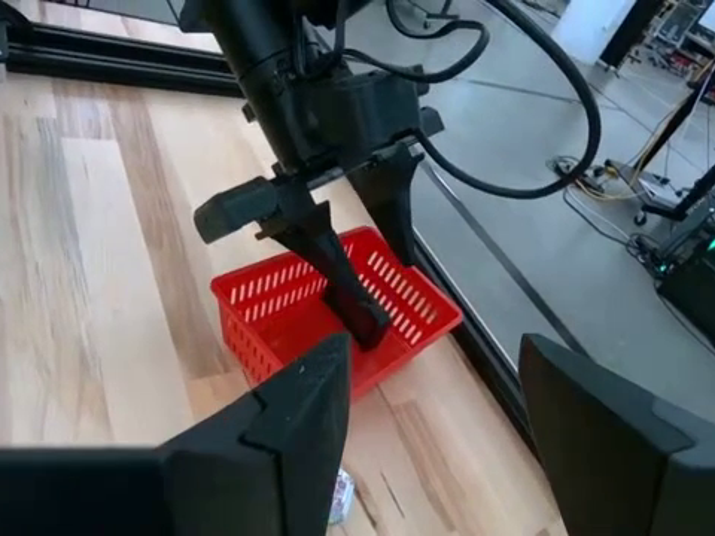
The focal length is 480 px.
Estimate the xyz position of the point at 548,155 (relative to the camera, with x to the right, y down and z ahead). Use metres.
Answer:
(1.375, -0.806, 3.382)

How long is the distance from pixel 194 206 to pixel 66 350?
0.567 feet

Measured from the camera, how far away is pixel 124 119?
0.495m

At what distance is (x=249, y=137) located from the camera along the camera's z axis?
1.810 ft

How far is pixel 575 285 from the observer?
2.269 m

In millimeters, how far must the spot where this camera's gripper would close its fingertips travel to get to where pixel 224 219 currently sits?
180

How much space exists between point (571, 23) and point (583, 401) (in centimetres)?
658.2

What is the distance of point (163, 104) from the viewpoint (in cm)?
53.7

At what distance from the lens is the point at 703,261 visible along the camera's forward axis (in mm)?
2351

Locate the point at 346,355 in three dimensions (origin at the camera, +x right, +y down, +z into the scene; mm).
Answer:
(-2, 17, 95)

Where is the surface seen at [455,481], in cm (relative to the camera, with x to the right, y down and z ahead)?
(6.8, 14.7, 32.8)

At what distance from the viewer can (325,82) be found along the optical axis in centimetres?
28.8

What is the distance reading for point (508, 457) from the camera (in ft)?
1.171

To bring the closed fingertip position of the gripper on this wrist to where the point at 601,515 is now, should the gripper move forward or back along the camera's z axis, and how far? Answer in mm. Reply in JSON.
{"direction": "back", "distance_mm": 38}

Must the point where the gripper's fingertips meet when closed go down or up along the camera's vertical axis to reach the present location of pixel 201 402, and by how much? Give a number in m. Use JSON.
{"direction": "down", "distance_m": 0.066}

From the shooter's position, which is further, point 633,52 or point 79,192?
point 633,52

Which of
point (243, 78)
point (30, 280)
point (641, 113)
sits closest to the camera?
point (243, 78)

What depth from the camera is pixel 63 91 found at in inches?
19.46

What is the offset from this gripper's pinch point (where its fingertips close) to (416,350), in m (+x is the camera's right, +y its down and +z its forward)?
(0.022, 0.037, 0.215)

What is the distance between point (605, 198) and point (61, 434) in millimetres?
3487

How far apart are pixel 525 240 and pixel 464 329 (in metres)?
2.148

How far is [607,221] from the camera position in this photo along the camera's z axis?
9.588 feet

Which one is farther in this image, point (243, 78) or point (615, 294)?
point (615, 294)

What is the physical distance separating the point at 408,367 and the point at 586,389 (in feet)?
1.047

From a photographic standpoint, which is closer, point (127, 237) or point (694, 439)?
point (694, 439)

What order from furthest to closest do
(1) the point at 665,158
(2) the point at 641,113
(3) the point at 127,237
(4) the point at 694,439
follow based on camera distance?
(2) the point at 641,113
(1) the point at 665,158
(3) the point at 127,237
(4) the point at 694,439

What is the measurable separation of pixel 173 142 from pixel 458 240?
182.9 cm
